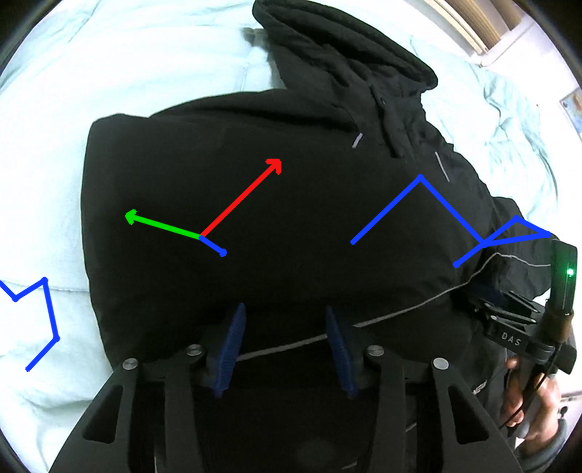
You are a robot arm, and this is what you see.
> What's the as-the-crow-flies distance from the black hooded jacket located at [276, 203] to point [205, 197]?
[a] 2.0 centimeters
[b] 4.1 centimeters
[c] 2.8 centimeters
[b] 4.1 centimeters
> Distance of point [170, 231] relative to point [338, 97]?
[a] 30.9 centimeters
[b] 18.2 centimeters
[b] 18.2 centimeters
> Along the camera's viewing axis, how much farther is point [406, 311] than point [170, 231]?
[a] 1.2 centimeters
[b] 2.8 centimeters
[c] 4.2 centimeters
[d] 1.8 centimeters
[c] 4.2 centimeters
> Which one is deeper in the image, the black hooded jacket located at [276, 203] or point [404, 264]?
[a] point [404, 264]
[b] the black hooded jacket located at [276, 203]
[a] point [404, 264]
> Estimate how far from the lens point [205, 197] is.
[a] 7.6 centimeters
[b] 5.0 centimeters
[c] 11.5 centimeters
[c] 11.5 centimeters
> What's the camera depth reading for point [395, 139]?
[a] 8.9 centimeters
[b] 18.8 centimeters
[b] 18.8 centimeters
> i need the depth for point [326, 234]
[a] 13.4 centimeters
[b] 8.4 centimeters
[a] 13.4 centimeters
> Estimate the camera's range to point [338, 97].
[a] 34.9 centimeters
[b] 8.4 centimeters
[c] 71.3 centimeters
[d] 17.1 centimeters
[d] 17.1 centimeters
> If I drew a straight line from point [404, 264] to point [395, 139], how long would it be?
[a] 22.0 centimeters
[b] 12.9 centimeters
[b] 12.9 centimeters
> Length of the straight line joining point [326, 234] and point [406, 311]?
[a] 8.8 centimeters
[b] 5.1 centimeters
[a] 8.8 centimeters
